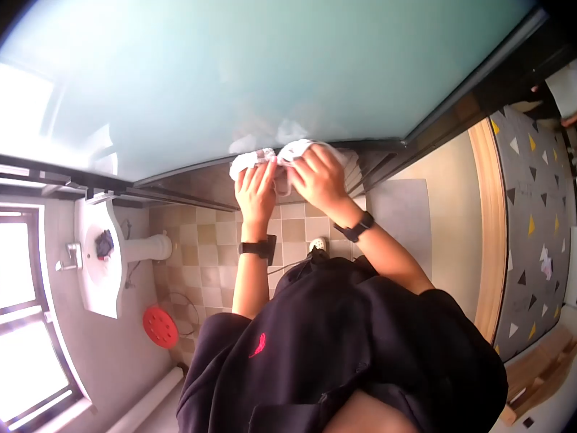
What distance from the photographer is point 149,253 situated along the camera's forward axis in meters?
1.256

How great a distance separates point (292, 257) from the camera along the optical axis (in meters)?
1.332

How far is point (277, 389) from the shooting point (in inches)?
5.94

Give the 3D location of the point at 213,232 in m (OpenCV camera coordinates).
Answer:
(-0.499, 0.099, 1.423)

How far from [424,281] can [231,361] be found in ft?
1.103

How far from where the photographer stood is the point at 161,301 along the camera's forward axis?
1.431 m

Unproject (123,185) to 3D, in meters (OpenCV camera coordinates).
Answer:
(-0.400, -0.084, 0.429)

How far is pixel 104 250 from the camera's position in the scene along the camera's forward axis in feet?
2.618

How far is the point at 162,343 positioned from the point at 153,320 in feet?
0.576

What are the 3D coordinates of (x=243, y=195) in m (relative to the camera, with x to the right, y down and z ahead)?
(-0.086, -0.040, 0.419)

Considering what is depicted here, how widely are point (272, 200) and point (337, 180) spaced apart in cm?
13.5

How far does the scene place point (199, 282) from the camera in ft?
4.656

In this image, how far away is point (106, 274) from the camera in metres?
0.838

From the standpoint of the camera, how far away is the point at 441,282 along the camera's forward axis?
48.84 inches

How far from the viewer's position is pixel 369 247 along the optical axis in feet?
1.223
